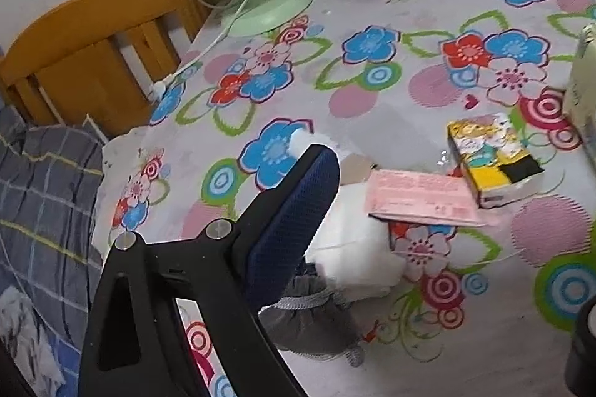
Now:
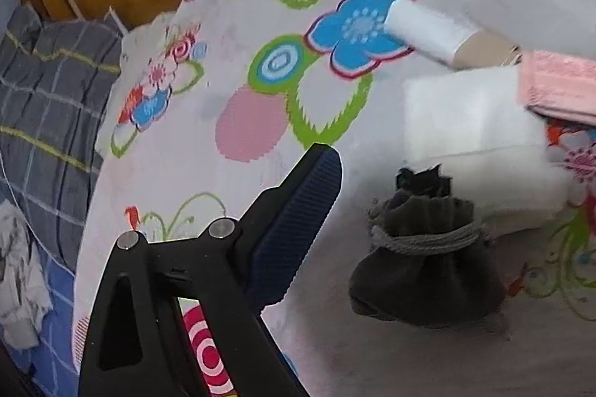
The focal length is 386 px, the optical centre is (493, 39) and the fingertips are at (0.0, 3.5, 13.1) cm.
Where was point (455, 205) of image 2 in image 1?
[310, 280]
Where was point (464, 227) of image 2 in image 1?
[316, 294]
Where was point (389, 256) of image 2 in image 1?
[274, 309]
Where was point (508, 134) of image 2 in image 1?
[355, 234]
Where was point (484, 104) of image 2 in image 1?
[343, 212]
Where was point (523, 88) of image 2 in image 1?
[368, 200]
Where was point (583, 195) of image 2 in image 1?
[419, 274]
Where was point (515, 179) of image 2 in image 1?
[357, 265]
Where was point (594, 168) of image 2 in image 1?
[428, 254]
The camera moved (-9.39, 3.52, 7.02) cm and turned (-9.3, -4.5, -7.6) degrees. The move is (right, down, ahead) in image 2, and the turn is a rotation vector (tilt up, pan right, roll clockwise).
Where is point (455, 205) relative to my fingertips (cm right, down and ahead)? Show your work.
In image 1: (310, 280)
Lens distortion: too large to triangulate
Depth ~ 12.7 cm
Right of the camera ~ -1.4 cm
Down from the camera ~ 5.9 cm
Offset = (right, down, depth) - fingertips = (-1.4, 5.9, 12.7) - (0.0, 3.5, 13.1) = (-1.4, 2.4, -0.4) cm
Between the fingers? no
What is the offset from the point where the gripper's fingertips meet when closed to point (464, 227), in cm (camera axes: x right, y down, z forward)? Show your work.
In image 1: (316, 294)
Lens distortion: too large to triangulate
Depth ~ 12.0 cm
Right of the camera ~ -1.0 cm
Down from the camera ~ 6.4 cm
Offset = (right, down, depth) - fingertips = (-1.0, 6.4, 12.0) - (0.0, 3.5, 13.1) = (-1.0, 2.9, -1.1) cm
Between the fingers? no
